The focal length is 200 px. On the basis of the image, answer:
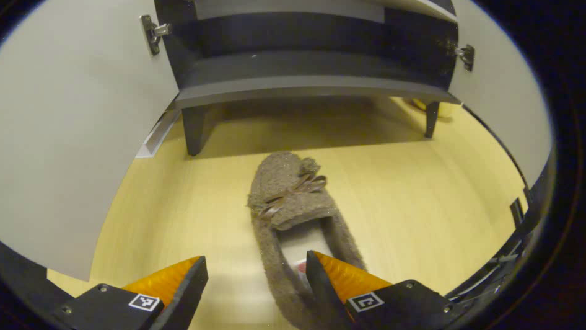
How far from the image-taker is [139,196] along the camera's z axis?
247 millimetres

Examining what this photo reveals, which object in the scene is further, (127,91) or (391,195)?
(391,195)

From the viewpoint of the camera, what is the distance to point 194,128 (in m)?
0.284

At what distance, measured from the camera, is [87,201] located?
0.077 m

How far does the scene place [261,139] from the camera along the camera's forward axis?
34.3 cm

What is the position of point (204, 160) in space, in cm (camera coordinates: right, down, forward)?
(-14.8, -0.9, 30.6)

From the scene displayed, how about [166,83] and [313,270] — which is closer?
[313,270]

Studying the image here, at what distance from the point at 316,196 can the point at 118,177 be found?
0.594ft

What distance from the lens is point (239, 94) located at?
0.701 feet

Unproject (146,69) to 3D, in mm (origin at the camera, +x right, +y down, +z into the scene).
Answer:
(-149, -118, 143)

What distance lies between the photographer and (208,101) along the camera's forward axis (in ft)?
0.700

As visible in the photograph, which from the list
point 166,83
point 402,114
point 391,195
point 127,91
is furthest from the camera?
point 402,114

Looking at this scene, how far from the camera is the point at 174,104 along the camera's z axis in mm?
210

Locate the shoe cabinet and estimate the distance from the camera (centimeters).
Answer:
[308,87], 21.8 centimeters

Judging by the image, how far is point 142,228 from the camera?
20.9 centimetres

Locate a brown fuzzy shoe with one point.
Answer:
(293, 226)

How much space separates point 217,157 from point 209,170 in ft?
0.106

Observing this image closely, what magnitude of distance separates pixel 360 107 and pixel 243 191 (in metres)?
0.337

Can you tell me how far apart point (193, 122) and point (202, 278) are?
25.5 centimetres
